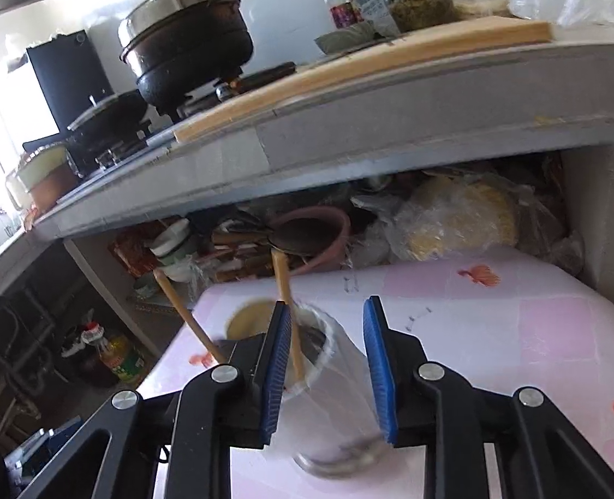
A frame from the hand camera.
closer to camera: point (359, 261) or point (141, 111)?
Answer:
Point (359, 261) is the nearer one.
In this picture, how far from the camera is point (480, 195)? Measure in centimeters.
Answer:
Its depth is about 46.6 centimeters.
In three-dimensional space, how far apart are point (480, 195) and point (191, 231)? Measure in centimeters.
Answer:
roughly 77.5 centimeters
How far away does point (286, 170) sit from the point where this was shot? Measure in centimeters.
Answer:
That's 35.7 centimeters.
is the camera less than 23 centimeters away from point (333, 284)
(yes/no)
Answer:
No.
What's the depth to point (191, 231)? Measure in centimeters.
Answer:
It's about 94.6 centimeters away.
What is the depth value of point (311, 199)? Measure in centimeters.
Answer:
Depth: 87.5 centimeters.
